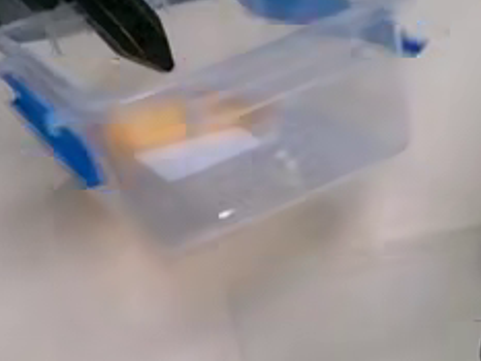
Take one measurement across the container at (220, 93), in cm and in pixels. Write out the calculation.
True span ≈ 16.5 cm
Edge pixels: (52, 150), (398, 33)
Span in pixels = sqrt((398 - 52)^2 + (150 - 33)^2) = 365 px
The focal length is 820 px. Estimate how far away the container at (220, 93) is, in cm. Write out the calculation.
Depth = focal length * true span / span in pixels = 820 * 16.5 / 365 = 37.1 cm
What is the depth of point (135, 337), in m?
0.369
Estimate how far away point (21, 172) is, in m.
0.504
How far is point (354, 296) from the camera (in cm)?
35.9
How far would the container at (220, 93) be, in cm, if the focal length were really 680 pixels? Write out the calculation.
Depth = focal length * true span / span in pixels = 680 * 16.5 / 365 = 30.7 cm
